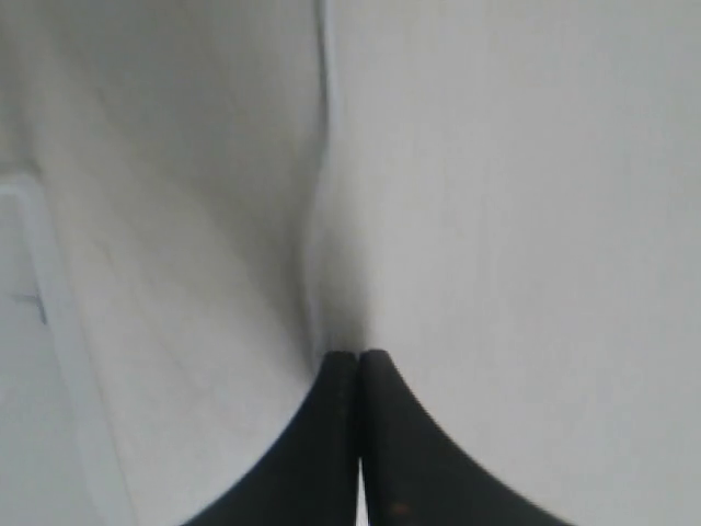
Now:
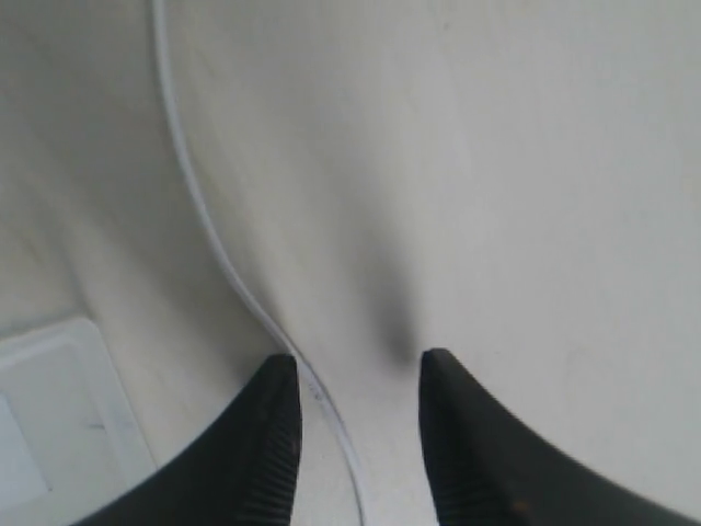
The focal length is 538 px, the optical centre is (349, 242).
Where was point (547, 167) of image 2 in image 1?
[522, 93]
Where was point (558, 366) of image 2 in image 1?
[495, 292]
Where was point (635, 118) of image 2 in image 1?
[608, 61]
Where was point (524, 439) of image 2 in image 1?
on the gripper
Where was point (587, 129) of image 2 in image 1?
[565, 63]
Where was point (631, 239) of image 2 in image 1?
[581, 180]
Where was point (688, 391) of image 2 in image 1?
[600, 331]
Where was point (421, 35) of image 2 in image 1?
out of view
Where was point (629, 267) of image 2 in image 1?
[574, 207]
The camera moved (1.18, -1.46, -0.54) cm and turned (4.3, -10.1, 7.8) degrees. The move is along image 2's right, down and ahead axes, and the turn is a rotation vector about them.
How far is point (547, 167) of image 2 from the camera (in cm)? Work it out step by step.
Match in image 1: (522, 93)
Lens distortion: small
Corrected for the turn = (522, 93) rotated by (-4.3, 10.1, -7.8) degrees = (608, 97)
Shift in y = 97 - 167 = -70 px
Pixels from centre = 97 - 242 = -145 px
Depth = (focal length * move down - pixels from centre * move ahead) / shift = (538 * (-1.46) - (-145) * (-0.54)) / (-70) = (-785.48 - 78.3) / (-70) = -863.78 / (-70) = 12.3 cm
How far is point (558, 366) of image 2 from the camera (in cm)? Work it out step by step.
Match in image 1: (495, 292)
Lens distortion: small
Corrected for the turn = (495, 292) rotated by (-4.3, 10.1, -7.8) degrees = (614, 309)
Shift in y = 309 - 366 = -57 px
Pixels from centre = 309 - 242 = 67 px
Depth = (focal length * move down - pixels from centre * move ahead) / shift = (538 * (-1.46) - 67 * (-0.54)) / (-57) = (-785.48 - (-36.18)) / (-57) = -749.3 / (-57) = 13.1 cm
